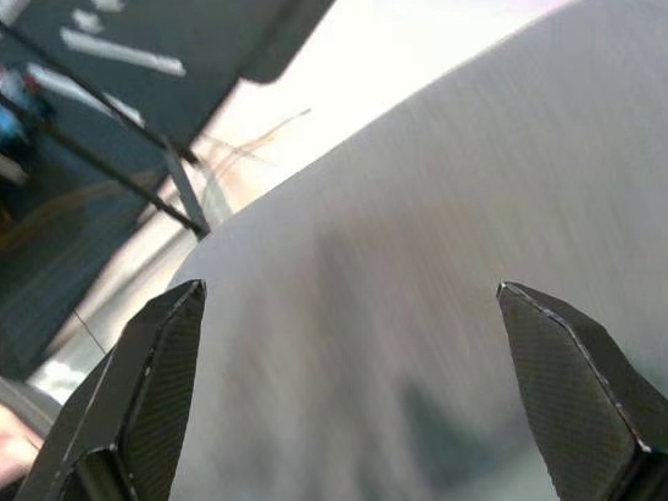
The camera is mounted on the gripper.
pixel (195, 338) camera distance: 103 millimeters
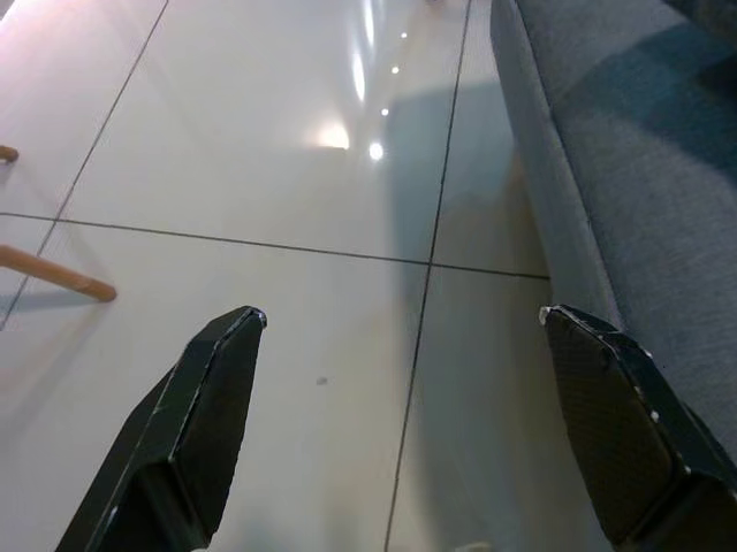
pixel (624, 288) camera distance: 254 millimeters
